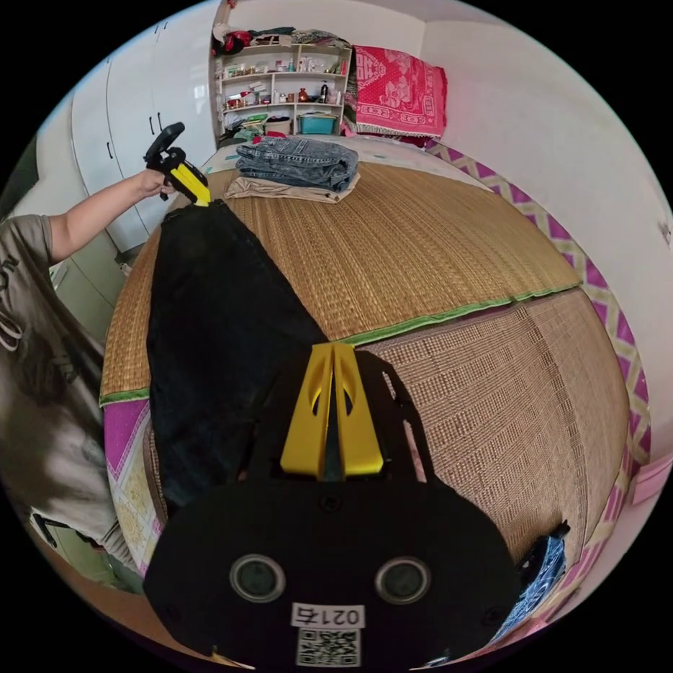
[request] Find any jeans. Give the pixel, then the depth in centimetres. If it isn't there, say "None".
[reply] [212, 318], 37.5 cm
